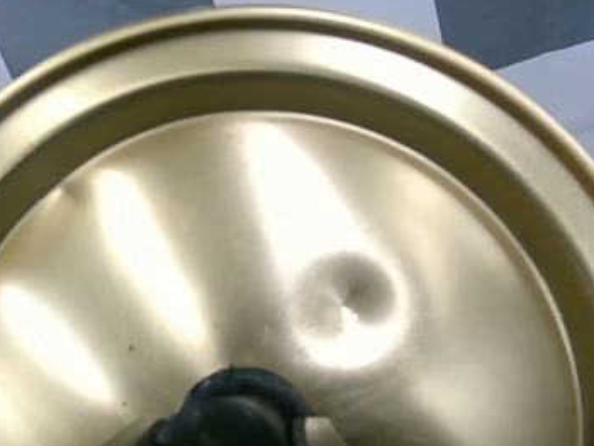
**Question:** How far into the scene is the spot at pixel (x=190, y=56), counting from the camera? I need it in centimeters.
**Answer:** About 15.5 cm from the camera.

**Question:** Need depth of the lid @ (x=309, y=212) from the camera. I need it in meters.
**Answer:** It's 0.153 m away.

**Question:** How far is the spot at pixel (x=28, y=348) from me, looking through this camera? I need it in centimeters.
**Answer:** It's 15.4 cm away.

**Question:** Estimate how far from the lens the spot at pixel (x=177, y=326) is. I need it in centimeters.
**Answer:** Its depth is about 15.0 cm.

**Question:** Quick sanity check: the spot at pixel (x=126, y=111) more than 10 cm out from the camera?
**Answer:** yes

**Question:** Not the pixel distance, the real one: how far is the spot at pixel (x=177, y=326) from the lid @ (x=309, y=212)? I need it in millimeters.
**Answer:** I'd say 40 mm.

